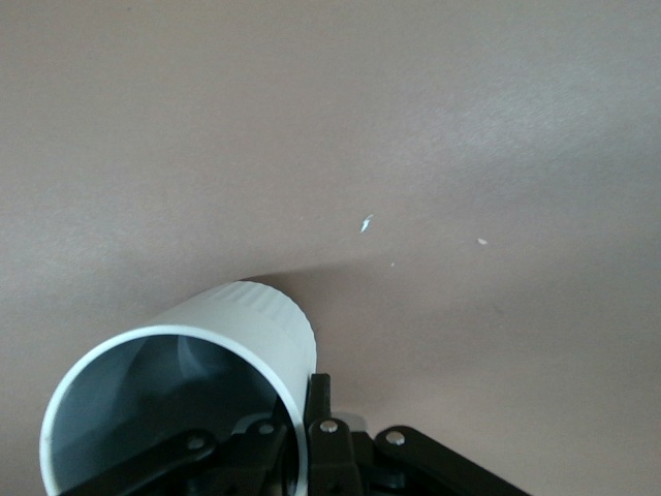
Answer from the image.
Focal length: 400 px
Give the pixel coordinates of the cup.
(195, 392)
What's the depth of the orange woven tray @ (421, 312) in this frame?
Not in the image
